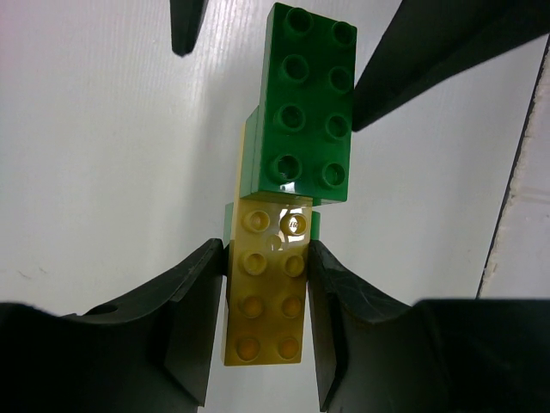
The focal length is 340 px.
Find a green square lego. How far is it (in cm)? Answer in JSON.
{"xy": [296, 159], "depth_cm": 10.8}
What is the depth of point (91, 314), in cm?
7.4
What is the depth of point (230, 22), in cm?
29.5
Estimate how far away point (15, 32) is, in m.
0.271
